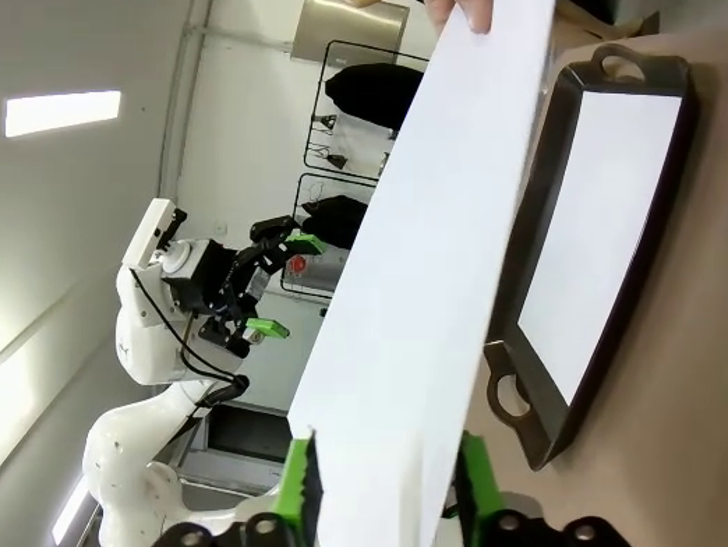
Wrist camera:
Q: How much farther from the viewer is pixel x=292, y=148 than pixel x=103, y=314? Round it.
A: About 3 feet.
Q: depth of pixel x=190, y=98 relative to pixel x=112, y=257, how much more
Round it.
A: About 2 feet.
Q: Now determine: pixel x=102, y=35 or pixel x=292, y=316, which is farther from the camera?
A: Pixel x=292, y=316.
Q: Depth estimate for pixel x=159, y=369, please. Round it.
A: About 2 feet.
Q: In the actual world, pixel x=190, y=98 is how far from pixel x=292, y=148? Round it.
A: About 3 feet.
